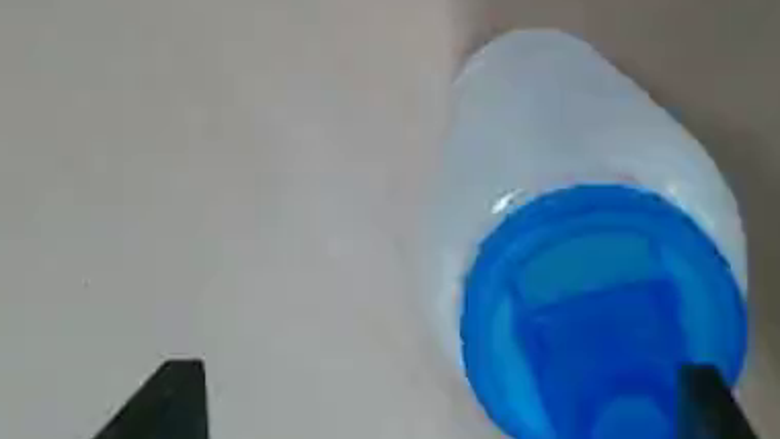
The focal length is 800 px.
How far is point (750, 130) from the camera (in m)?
0.409
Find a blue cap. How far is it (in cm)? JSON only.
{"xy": [600, 290], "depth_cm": 16.2}
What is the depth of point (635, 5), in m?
0.398
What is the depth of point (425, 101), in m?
0.407
